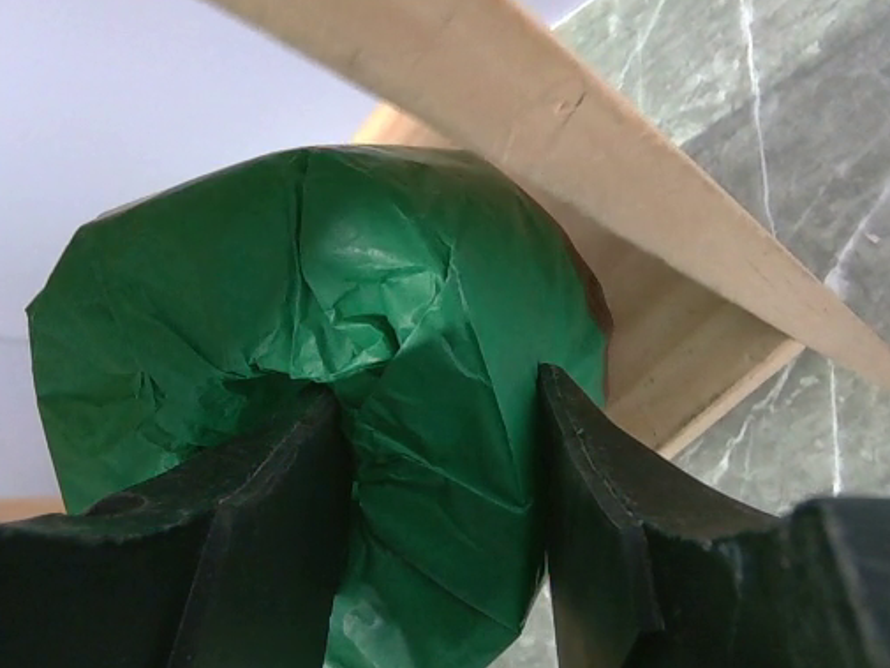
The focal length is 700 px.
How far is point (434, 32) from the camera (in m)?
0.063
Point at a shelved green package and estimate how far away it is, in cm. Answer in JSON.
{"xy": [399, 279], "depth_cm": 11.9}
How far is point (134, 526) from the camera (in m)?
0.063
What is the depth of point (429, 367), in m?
0.118
